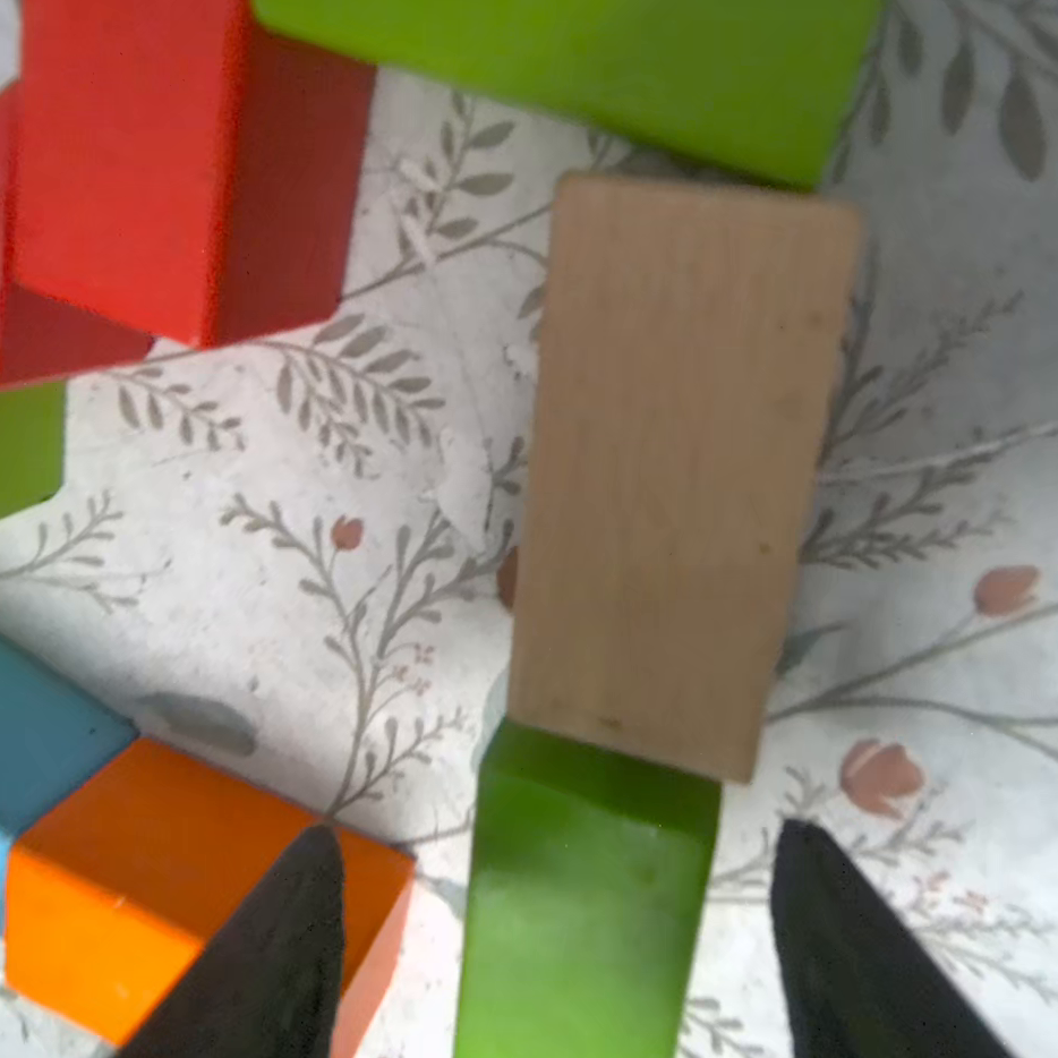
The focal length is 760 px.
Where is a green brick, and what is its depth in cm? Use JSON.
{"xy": [578, 944], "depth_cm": 9.6}
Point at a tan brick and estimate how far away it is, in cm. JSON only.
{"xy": [670, 472], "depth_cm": 8.1}
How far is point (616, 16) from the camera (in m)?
0.07
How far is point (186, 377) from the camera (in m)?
0.13
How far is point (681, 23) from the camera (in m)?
0.07
